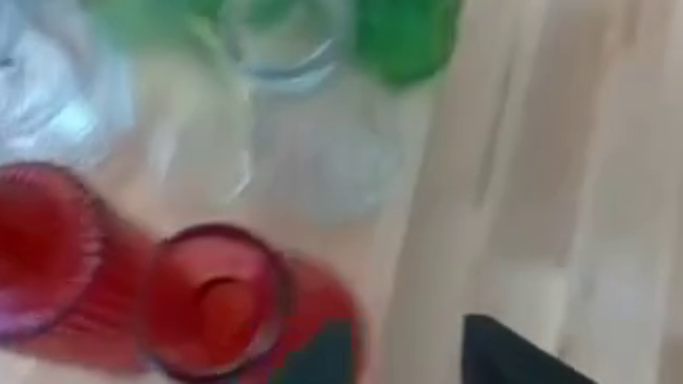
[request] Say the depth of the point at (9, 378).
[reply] 27.8 cm
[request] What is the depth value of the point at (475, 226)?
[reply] 32.4 cm
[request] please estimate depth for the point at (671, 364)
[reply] 28.8 cm
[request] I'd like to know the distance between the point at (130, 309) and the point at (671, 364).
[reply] 22.7 cm
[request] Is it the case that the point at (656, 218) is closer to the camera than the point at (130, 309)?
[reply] No
